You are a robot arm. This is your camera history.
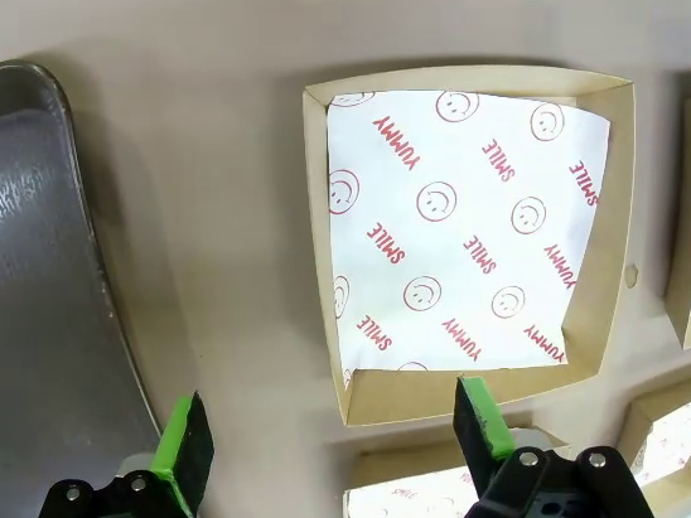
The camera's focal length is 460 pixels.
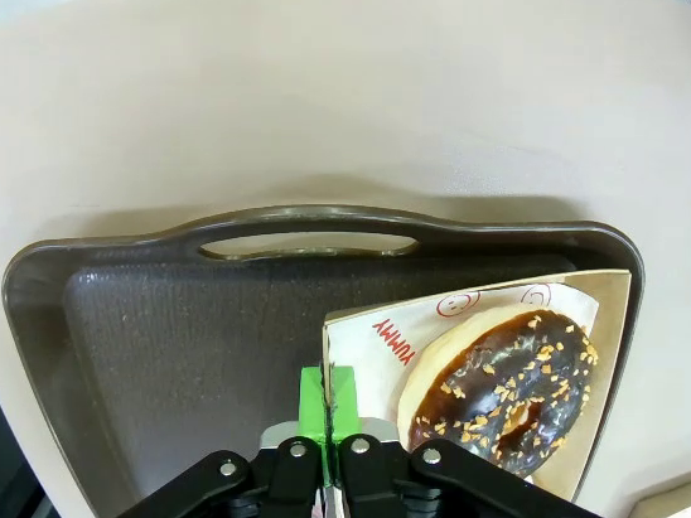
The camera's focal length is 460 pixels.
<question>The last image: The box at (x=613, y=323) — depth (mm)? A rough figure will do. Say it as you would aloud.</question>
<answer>one hundred sixty-eight millimetres</answer>
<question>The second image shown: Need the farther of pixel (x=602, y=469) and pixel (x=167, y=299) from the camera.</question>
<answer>pixel (x=602, y=469)</answer>
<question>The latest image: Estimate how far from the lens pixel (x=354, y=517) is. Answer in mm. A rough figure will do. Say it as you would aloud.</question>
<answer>seventy-eight millimetres</answer>
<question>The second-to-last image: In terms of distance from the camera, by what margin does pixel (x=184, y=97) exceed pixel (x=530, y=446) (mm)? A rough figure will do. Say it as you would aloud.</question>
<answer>sixty-eight millimetres</answer>
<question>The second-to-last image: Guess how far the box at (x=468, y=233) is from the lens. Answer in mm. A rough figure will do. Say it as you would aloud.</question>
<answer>one hundred ninety-eight millimetres</answer>
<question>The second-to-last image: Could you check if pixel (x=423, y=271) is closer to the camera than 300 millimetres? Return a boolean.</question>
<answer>true</answer>
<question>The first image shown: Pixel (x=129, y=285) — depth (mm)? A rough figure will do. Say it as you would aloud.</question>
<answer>one hundred ninety-four millimetres</answer>
